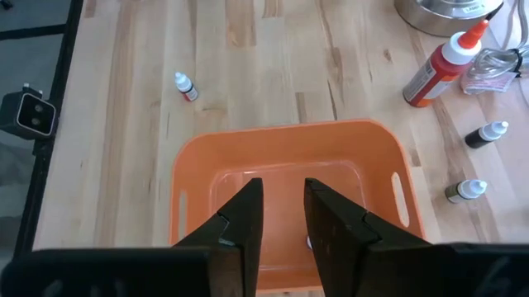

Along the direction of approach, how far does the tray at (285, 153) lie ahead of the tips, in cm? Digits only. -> 17.2
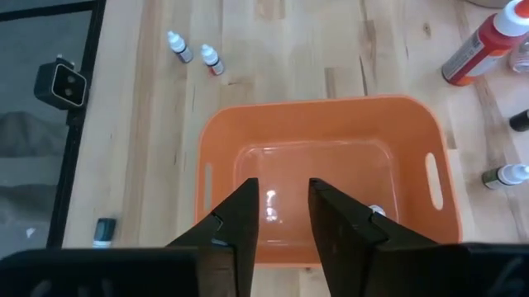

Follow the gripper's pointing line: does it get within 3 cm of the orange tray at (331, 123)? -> no
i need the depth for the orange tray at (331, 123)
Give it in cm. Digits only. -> 26.9
